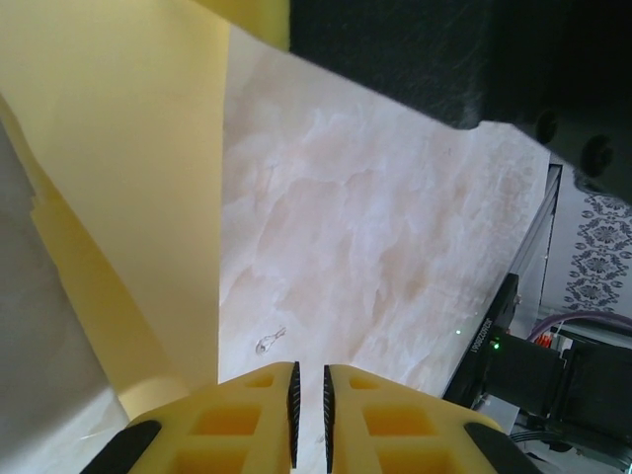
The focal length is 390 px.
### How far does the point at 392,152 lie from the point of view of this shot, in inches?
Approx. 7 in.

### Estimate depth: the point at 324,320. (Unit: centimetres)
Approx. 16 cm.

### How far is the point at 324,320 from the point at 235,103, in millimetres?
Approx. 92 mm.

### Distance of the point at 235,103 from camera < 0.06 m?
No.

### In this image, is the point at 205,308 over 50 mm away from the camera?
Yes.

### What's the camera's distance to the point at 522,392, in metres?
Approx. 0.34 m.

